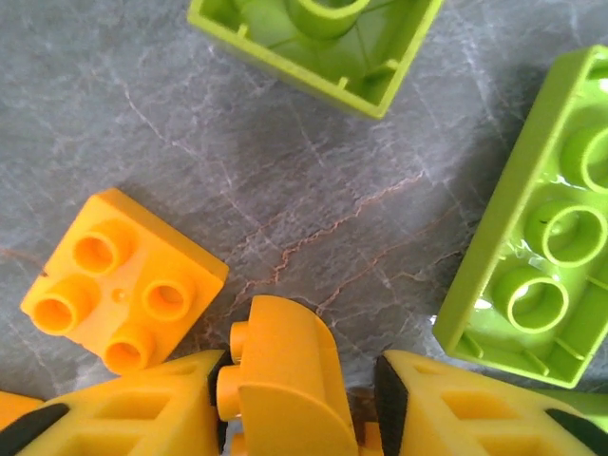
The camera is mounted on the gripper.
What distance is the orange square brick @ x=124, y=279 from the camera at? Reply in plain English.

Roughly 7.7 centimetres.

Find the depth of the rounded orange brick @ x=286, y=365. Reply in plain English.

Looks like 6.9 centimetres.

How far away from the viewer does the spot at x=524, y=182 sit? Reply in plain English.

Roughly 7.0 centimetres.

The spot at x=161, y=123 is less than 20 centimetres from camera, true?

Yes

